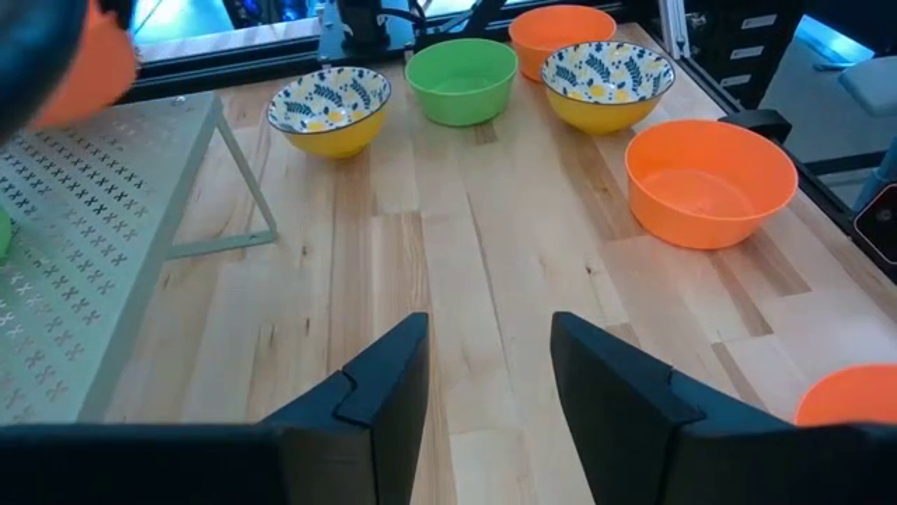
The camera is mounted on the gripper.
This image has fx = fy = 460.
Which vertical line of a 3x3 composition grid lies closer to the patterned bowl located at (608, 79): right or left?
right
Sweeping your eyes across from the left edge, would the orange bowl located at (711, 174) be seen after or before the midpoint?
after
